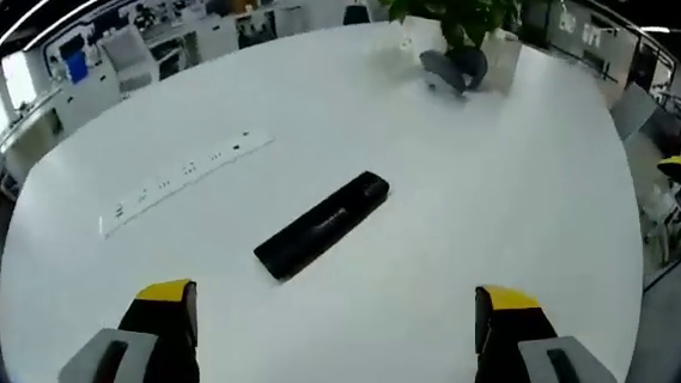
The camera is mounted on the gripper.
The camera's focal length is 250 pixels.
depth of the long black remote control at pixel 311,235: 0.222 meters
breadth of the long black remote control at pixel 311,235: 0.040 meters
